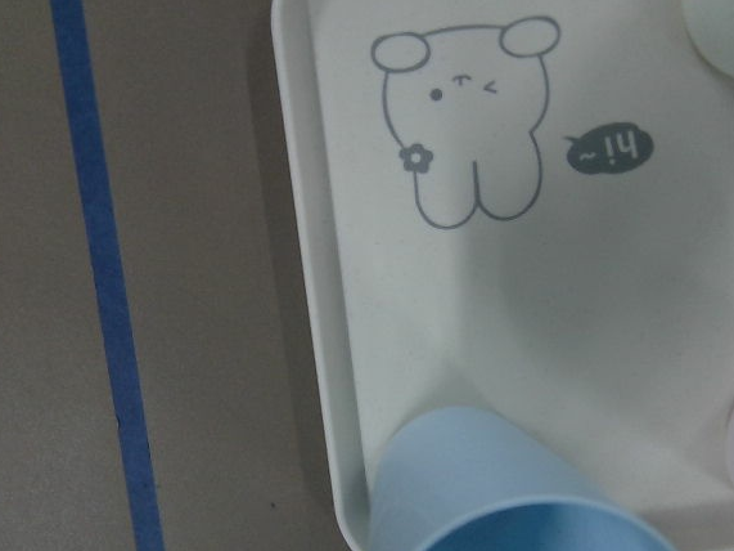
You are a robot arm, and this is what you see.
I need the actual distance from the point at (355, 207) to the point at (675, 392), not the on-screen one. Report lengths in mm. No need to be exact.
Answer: Roughly 129 mm in a straight line.
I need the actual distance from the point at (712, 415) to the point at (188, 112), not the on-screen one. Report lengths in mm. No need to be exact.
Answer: Roughly 208 mm in a straight line.
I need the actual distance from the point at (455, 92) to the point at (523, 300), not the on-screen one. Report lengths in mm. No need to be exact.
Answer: Roughly 73 mm in a straight line.
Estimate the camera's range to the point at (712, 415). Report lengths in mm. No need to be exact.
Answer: About 214 mm.
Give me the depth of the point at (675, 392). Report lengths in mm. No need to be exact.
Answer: That's 212 mm.
